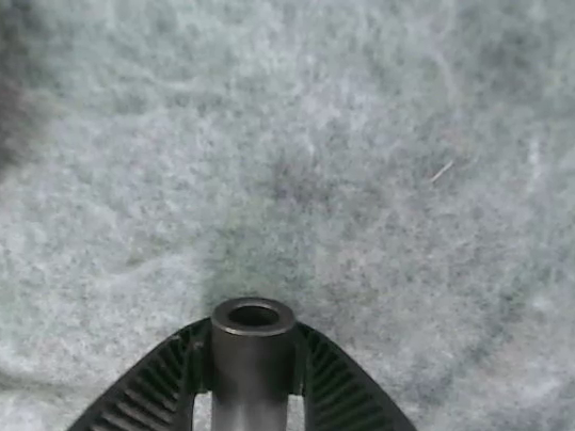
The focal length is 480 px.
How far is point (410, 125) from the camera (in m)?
0.104
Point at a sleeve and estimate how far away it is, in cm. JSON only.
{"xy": [248, 404], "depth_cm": 10.7}
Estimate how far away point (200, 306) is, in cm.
12.2
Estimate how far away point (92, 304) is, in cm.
12.3
